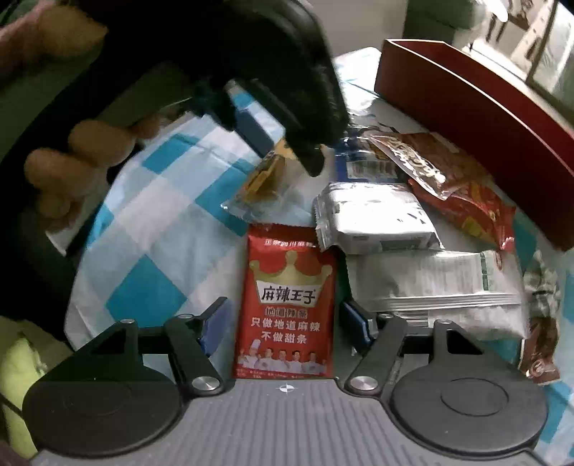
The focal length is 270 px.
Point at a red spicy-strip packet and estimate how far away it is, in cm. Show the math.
Position in the image: (286, 317)
Opposite edges: (242, 300), (333, 303)
Span in pixels = √((333 - 242)² + (303 - 300)²) = 91 px
True span ≈ 5.3 cm
Depth = focal length · true span / span in pixels = 270 · 5.3 / 91 = 15.7 cm
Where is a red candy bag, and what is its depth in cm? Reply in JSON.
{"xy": [475, 208], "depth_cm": 15.5}
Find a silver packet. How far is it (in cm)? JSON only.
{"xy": [359, 217], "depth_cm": 15.1}
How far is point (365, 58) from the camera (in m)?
0.322
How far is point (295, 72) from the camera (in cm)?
8.2
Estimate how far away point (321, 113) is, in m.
0.100
